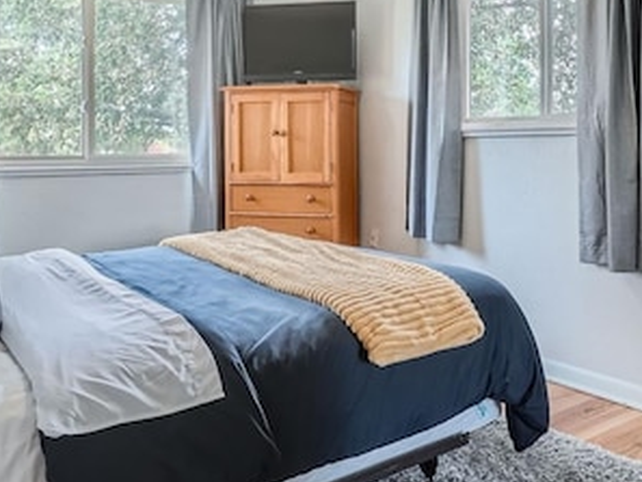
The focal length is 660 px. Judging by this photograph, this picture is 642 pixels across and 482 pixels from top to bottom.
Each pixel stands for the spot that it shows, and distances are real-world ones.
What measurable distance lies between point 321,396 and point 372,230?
2725 mm

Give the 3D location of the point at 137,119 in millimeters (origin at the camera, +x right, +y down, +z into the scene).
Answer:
(-1160, -786, 4238)

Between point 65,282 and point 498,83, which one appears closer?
point 65,282

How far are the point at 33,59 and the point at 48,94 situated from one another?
8.4 inches

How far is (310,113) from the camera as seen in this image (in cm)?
406

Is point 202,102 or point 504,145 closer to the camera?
point 504,145

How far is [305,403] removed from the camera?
1661 mm

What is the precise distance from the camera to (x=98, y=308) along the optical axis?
1.87 m

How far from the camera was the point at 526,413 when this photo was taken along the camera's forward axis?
2140 millimetres

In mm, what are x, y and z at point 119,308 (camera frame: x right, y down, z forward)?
(-536, 170, 1867)

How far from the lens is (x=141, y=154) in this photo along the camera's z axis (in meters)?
4.28

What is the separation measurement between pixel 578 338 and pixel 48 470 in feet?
8.34

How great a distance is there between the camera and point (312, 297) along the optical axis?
1.92m

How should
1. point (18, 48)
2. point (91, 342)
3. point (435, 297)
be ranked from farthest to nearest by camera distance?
1. point (18, 48)
2. point (435, 297)
3. point (91, 342)

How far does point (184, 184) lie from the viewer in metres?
4.39

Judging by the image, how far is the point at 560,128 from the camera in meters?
3.11

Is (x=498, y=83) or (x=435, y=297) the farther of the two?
(x=498, y=83)

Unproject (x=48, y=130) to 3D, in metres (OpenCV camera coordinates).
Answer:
(-1.59, -0.66, 3.95)

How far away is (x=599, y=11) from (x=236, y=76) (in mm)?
2444

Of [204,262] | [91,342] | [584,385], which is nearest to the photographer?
[91,342]

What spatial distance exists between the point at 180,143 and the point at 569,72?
2.51 m

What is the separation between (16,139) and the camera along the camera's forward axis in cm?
386

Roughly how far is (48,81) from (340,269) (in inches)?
102
